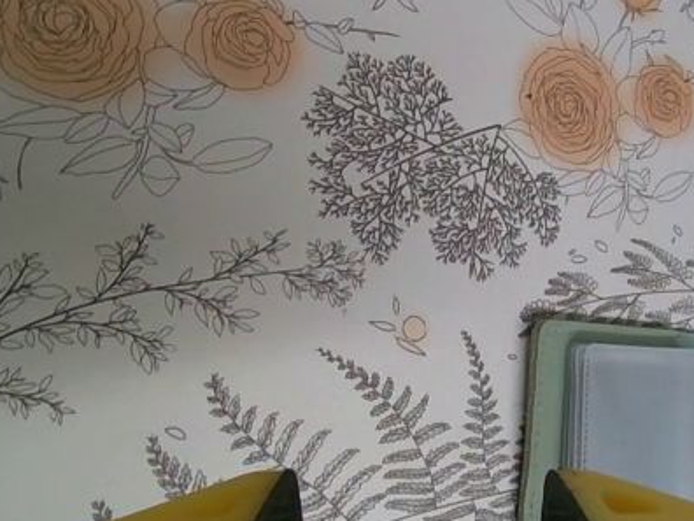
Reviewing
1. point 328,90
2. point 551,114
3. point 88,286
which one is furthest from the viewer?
point 551,114

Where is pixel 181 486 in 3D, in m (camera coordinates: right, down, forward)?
(-0.040, 0.054, 0.169)

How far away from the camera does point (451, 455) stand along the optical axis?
0.193 metres

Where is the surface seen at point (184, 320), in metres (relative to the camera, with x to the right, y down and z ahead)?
(-0.039, 0.015, 0.172)

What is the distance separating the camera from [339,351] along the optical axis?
0.184 m

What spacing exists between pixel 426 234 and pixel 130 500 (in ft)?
0.334

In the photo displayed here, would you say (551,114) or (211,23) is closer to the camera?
(211,23)

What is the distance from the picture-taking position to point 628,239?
220 millimetres

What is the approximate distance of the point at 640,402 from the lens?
20.5 cm

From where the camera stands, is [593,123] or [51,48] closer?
[51,48]

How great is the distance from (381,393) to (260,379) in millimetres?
34

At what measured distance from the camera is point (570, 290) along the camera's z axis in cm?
21.1

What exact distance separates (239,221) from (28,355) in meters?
0.057

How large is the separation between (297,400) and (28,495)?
64 mm

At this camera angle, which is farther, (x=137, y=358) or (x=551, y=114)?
(x=551, y=114)

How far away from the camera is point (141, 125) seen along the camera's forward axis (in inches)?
6.75

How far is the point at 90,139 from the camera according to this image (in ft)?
0.550

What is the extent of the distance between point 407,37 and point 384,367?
0.095 meters

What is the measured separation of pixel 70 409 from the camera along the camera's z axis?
0.162 m

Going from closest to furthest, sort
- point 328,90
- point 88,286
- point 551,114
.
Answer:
point 88,286
point 328,90
point 551,114

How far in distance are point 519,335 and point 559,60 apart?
90 millimetres

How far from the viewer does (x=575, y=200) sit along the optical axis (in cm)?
21.4

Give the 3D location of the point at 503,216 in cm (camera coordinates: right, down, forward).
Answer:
(4.8, -1.3, 20.4)
